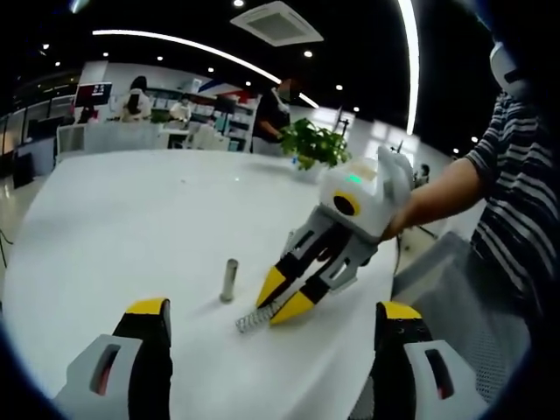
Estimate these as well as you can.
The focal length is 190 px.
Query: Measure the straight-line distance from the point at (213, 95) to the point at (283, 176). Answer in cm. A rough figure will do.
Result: 499 centimeters
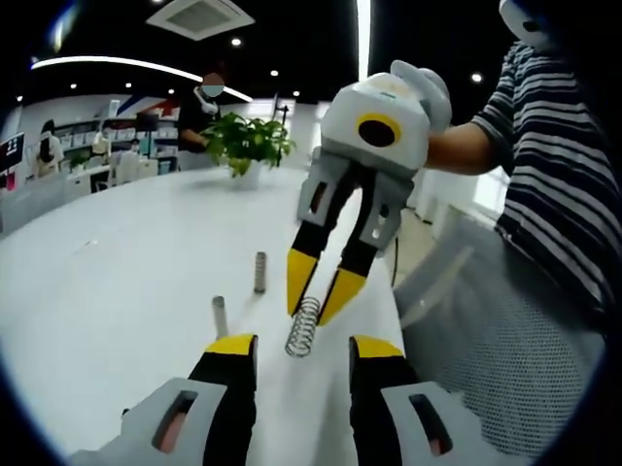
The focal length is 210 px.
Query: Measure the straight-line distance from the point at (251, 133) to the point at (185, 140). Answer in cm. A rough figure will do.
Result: 74 centimeters
